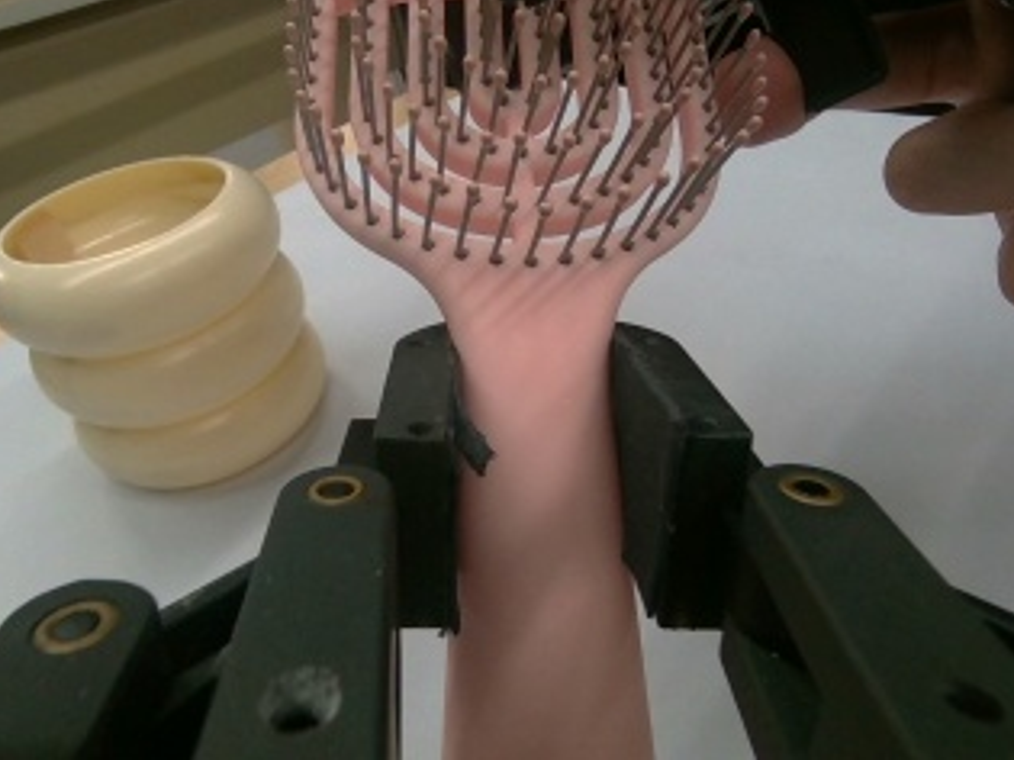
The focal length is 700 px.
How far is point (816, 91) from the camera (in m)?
0.143
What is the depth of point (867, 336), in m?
0.283
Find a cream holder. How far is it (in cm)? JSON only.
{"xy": [140, 278], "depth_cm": 21.5}
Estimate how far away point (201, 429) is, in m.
0.253
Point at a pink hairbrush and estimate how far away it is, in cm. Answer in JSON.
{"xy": [529, 185], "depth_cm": 9.3}
